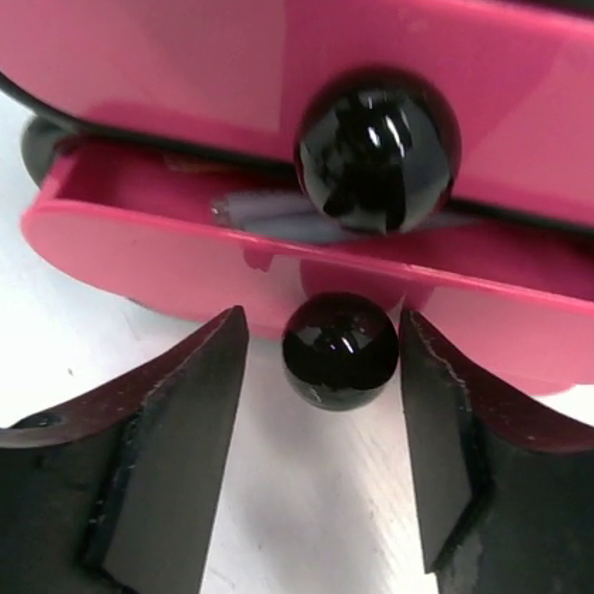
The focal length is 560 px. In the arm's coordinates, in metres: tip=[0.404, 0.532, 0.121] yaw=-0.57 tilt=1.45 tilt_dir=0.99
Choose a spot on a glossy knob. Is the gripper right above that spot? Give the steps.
Glossy knob: pixel (341, 350)
Spot straight below the gripper: (320, 324)
Gap right in the picture ≈ 0.005 m
Gap up in the picture ≈ -0.011 m
Picture right, in the arm's axes = (cos(yaw), sin(yaw)) = (cos(-0.57), sin(-0.57)) = (0.842, -0.540)
Picture up, in the arm's axes = (-sin(yaw), cos(yaw)) = (0.540, 0.842)
Move = gap right × picture right + gap up × picture up = 0.005 × (0.842, -0.540) + (-0.011) × (0.540, 0.842) = (-0.002, -0.012) m
Goal = tip + move = (0.404, 0.532) + (-0.002, -0.012) = (0.402, 0.520) m
Length of the move = √((-0.002)² + (-0.012)²) = 0.012 m
Lined up (within 0.02 m)? 0.012 < 0.02, so yes
